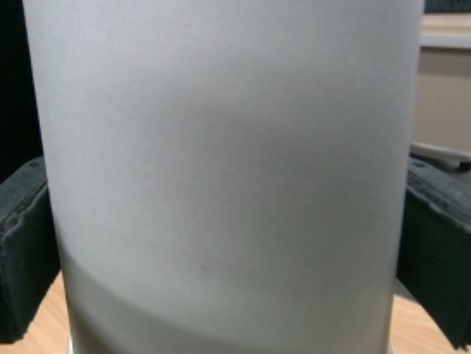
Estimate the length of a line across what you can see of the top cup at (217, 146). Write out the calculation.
Actual span ≈ 6.5 cm
Endpoints: (43, 146), (408, 146)
Apparent span = 408 - 43 = 365 px
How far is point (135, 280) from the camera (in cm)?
6.4
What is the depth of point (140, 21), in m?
0.051
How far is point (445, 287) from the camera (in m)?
0.071
